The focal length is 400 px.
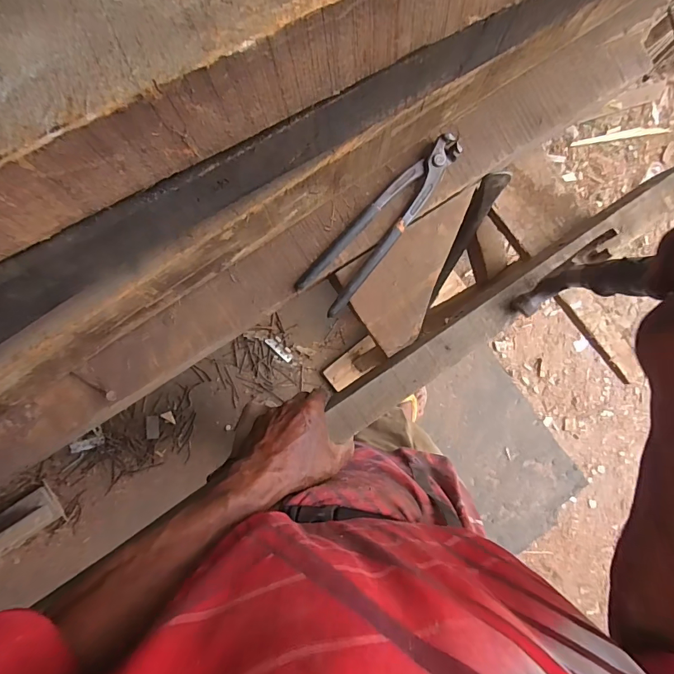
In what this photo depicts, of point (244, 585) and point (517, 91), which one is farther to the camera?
point (517, 91)

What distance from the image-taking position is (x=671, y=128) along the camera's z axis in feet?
4.616

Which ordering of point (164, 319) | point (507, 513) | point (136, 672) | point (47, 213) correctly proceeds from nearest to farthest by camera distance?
point (136, 672) < point (47, 213) < point (164, 319) < point (507, 513)

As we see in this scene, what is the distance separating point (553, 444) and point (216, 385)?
1.109 meters

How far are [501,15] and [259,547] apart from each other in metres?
0.411

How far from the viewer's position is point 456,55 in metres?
0.293

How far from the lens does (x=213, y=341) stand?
41.8cm

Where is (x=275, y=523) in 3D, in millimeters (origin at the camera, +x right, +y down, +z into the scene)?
(-48, 144, 313)

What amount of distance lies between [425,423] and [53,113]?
1247 mm

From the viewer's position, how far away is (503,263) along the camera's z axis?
2.202 ft

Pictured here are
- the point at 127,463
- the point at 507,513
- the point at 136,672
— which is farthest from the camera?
the point at 507,513

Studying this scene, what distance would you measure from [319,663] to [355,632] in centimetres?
3.1

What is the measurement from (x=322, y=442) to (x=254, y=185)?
10.28 inches

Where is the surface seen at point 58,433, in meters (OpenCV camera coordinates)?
(-0.277, 0.097, 0.403)

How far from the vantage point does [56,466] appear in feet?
3.722

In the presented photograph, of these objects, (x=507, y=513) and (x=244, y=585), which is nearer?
(x=244, y=585)

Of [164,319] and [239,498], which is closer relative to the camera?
[239,498]

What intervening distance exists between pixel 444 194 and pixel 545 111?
5.74 inches

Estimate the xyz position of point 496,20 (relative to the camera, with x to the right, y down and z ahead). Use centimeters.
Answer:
(11.2, -22.1, 28.3)

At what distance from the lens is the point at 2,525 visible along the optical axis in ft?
3.562

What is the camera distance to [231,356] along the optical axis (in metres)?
1.246

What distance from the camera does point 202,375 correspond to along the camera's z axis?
4.018 ft

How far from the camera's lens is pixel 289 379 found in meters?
1.263
